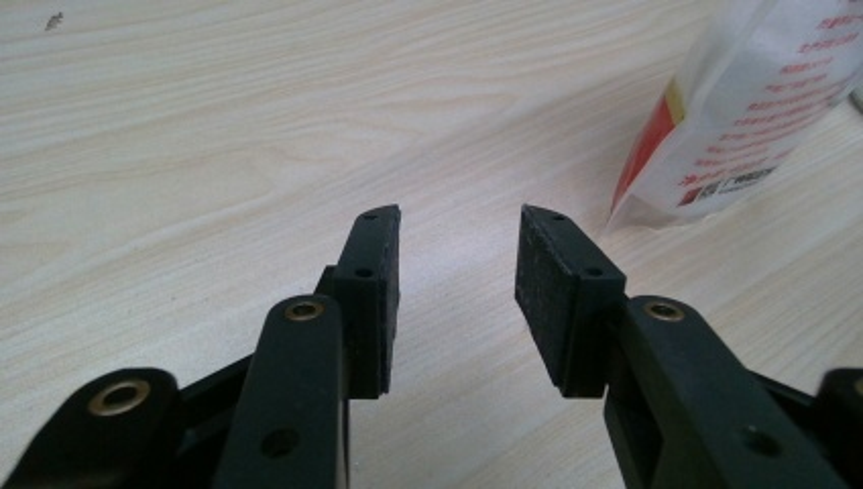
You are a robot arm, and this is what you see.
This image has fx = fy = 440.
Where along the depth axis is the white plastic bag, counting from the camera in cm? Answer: about 11.5 cm
